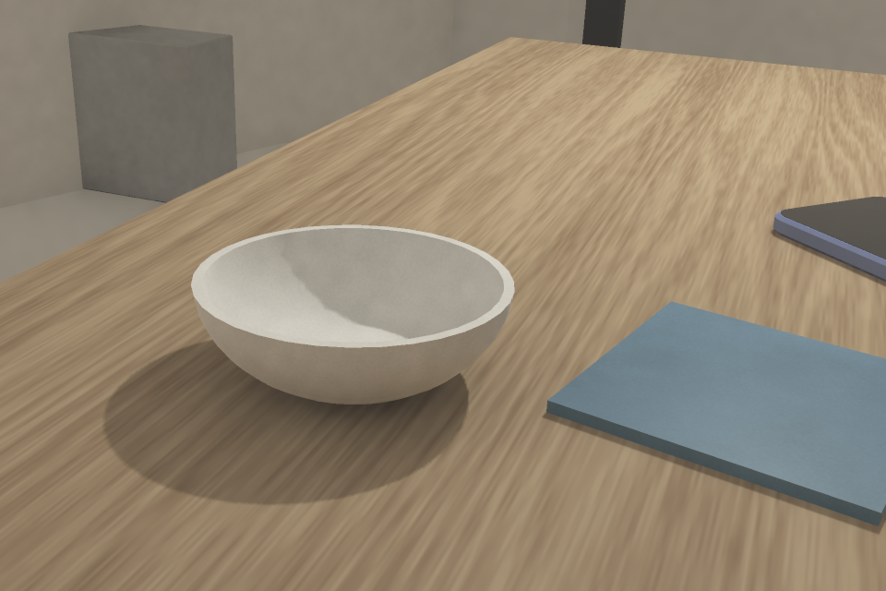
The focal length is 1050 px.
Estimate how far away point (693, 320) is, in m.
0.35
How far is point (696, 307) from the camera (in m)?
0.37
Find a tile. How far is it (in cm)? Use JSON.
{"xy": [745, 405], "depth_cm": 29.3}
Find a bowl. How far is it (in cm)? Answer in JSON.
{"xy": [353, 307], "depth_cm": 33.6}
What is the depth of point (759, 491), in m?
0.26
